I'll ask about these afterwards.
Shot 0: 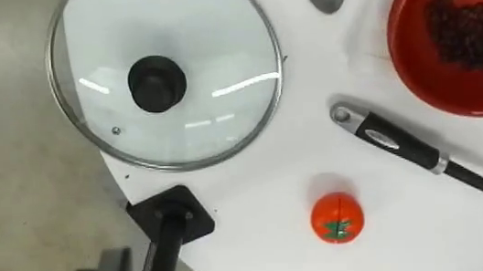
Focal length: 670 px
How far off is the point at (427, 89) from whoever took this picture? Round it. approximately 62 centimeters
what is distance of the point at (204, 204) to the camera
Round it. approximately 79 centimeters
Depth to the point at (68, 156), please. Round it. approximately 167 centimeters
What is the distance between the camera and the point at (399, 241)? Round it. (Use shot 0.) approximately 80 centimeters
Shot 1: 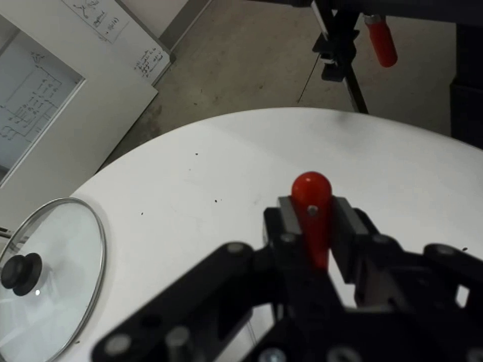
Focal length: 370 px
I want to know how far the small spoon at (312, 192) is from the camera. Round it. approximately 16 centimeters
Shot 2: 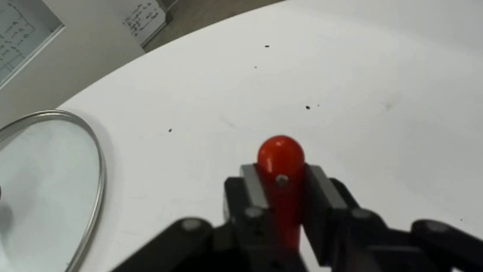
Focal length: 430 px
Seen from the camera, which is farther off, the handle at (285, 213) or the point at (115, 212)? the point at (115, 212)
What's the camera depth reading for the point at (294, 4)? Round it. approximately 39 centimeters
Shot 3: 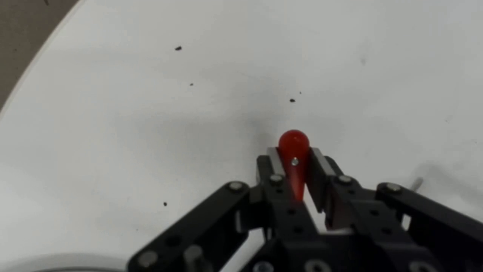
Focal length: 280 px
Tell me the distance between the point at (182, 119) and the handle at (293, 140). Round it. approximately 8 centimeters
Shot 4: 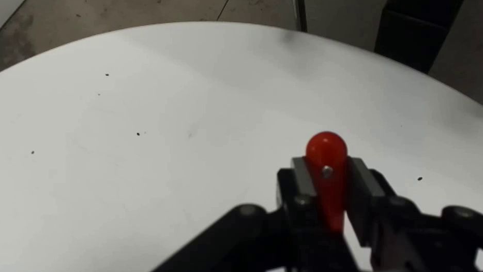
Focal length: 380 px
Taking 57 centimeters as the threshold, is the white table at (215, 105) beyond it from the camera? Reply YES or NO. NO
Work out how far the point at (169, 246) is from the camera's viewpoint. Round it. approximately 33 centimeters
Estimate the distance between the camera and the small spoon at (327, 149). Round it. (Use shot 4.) approximately 16 centimeters
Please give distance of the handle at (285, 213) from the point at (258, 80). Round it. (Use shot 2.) approximately 21 centimeters
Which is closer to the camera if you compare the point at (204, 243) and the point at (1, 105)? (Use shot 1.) the point at (204, 243)
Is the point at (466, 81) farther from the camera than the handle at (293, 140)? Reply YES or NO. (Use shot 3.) YES
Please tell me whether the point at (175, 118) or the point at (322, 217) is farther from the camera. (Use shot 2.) the point at (175, 118)
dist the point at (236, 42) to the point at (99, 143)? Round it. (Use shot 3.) approximately 11 centimeters
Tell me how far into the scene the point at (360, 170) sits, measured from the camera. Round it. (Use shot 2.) approximately 28 centimeters
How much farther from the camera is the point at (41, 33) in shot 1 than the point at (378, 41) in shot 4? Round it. 86 centimeters
